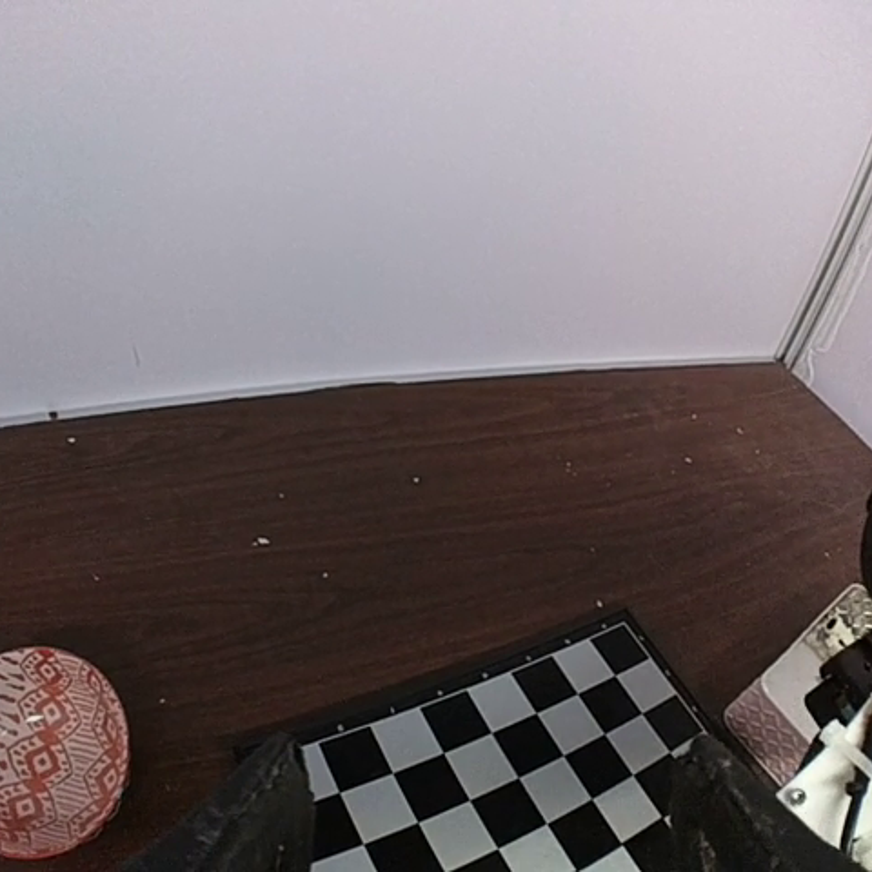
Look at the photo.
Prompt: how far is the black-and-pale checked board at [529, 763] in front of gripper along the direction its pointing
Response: 15.5 centimeters

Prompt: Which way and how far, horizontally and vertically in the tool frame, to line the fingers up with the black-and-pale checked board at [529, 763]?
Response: right: 2.1 centimeters and down: 20.6 centimeters

